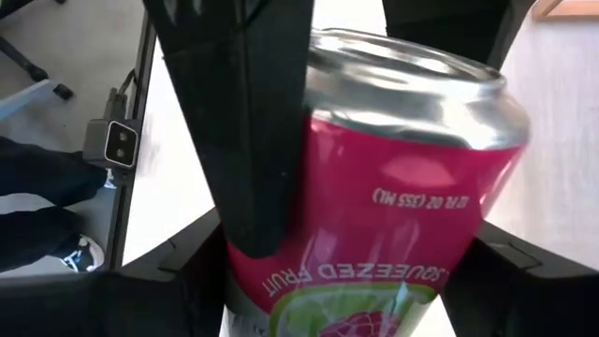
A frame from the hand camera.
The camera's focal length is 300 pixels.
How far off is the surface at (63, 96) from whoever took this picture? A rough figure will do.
131 centimeters

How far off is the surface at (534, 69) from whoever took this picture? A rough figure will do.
35 centimeters

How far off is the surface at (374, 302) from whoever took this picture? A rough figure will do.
7 centimeters

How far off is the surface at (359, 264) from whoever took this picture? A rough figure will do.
6 centimeters

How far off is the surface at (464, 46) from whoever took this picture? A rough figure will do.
10 centimeters

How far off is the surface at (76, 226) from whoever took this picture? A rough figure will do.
109 centimeters

